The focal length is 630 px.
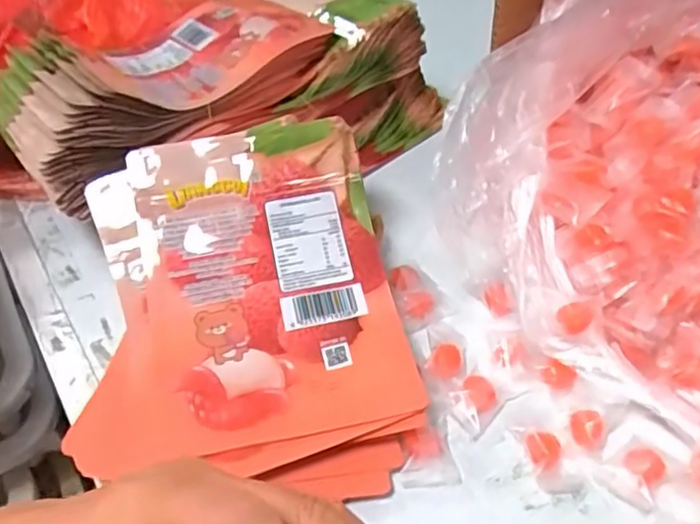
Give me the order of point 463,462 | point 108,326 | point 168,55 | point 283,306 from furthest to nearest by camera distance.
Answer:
1. point 168,55
2. point 108,326
3. point 283,306
4. point 463,462

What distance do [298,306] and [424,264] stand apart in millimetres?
121

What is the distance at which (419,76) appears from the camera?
59.6 cm

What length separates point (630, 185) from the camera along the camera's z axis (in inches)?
15.75

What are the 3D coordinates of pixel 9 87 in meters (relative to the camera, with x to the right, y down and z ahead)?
(-0.276, -0.142, 0.512)

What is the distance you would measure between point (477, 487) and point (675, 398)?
127 millimetres

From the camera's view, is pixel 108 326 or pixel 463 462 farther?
pixel 108 326

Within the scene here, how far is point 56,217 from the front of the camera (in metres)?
0.546

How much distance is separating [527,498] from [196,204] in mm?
283

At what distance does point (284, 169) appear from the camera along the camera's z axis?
445mm

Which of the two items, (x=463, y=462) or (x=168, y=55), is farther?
(x=168, y=55)

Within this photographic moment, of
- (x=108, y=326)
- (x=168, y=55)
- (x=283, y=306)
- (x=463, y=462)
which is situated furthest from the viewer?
(x=168, y=55)

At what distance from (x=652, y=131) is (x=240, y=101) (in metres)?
0.302

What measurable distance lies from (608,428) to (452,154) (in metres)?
0.189

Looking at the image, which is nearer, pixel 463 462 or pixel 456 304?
pixel 463 462

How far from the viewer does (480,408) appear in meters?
0.390

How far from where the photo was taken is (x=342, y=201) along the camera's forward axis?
0.450m

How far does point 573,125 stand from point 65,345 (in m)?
0.390

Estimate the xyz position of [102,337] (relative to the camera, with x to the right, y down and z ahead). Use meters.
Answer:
(-0.181, 0.055, 0.462)

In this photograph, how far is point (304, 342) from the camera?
40.2 cm

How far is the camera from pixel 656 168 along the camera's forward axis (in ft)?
1.287

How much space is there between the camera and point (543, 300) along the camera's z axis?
40.2 centimetres

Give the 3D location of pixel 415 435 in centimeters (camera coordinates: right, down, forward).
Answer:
(3.9, 10.4, 37.7)
